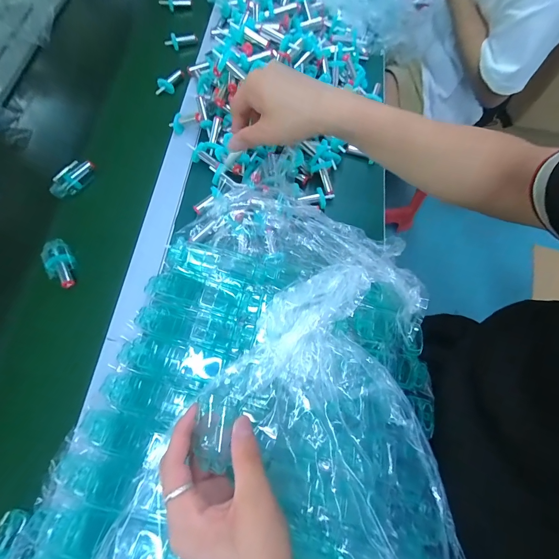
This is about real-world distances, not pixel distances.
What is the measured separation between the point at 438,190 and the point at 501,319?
0.613 ft

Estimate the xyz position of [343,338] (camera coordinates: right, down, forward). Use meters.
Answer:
(0.071, 0.066, 0.329)

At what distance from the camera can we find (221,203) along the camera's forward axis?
1.266 feet

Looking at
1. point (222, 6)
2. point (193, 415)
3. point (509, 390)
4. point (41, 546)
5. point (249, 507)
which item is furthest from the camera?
point (222, 6)

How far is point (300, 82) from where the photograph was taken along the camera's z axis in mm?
290

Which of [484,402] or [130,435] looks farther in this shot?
[484,402]

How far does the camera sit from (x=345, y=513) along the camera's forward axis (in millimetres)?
279

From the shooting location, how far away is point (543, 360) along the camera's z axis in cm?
35.2

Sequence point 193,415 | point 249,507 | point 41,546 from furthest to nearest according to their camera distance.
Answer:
point 41,546 > point 193,415 > point 249,507

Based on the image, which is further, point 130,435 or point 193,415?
point 130,435

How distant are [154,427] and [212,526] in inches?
5.35

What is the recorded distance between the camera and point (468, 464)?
1.088 ft

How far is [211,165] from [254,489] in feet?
1.327

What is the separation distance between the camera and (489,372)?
37.4 centimetres

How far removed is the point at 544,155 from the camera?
29.9cm

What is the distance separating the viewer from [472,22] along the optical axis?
59.8cm

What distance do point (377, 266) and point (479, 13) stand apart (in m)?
0.610

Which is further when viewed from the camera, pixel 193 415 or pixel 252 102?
pixel 252 102

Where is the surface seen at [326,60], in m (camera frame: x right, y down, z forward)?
(0.074, -0.340, 0.464)

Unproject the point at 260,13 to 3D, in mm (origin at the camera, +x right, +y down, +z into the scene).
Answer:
(-27, -392, 440)

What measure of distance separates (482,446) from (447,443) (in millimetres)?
36

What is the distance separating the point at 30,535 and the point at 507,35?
0.948 meters

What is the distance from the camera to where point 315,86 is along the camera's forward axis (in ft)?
0.959
